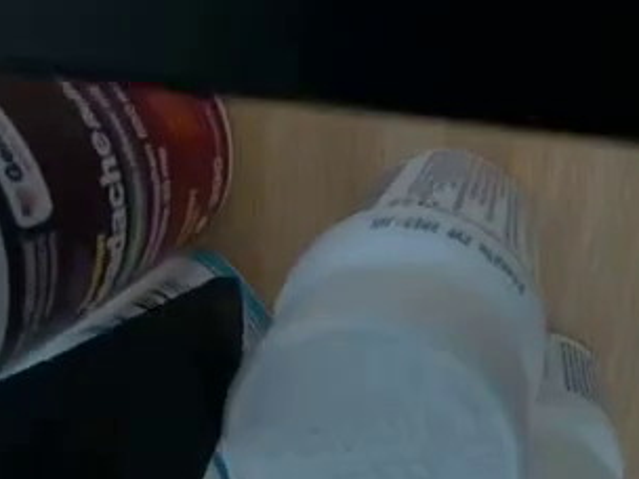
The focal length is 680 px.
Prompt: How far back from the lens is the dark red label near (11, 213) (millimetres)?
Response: 105 millimeters

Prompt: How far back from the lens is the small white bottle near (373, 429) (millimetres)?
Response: 91 millimeters

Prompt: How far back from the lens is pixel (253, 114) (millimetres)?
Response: 178 millimeters

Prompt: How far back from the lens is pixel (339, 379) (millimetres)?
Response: 91 millimeters

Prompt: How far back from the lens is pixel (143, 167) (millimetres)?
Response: 138 millimeters

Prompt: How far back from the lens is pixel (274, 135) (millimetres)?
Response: 178 millimeters

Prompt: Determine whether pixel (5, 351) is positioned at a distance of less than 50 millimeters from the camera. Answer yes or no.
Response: no

